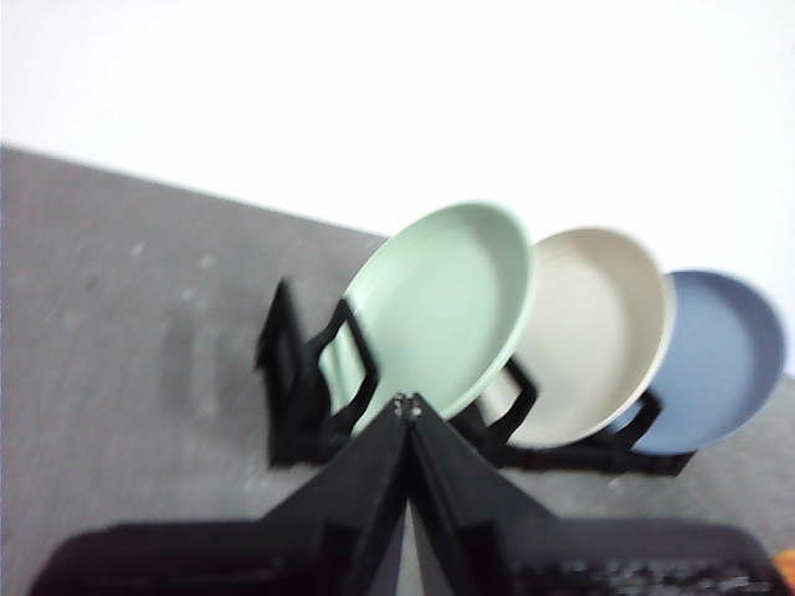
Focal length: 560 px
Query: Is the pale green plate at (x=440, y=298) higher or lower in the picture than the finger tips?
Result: In the picture, the pale green plate at (x=440, y=298) appears higher than the finger tips.
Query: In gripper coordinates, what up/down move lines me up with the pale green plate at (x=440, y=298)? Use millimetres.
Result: The gripper should go 87 millimetres down.
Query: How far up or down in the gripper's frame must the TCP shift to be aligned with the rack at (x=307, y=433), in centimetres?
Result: The gripper should go 14.9 centimetres down.
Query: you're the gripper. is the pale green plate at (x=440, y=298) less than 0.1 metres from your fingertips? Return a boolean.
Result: false
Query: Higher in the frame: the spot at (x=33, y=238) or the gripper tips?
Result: The spot at (x=33, y=238) is higher in the frame.
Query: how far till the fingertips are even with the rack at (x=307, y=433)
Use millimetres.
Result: That'd be 213 millimetres.
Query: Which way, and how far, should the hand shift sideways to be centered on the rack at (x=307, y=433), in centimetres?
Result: It's 6.8 centimetres left.
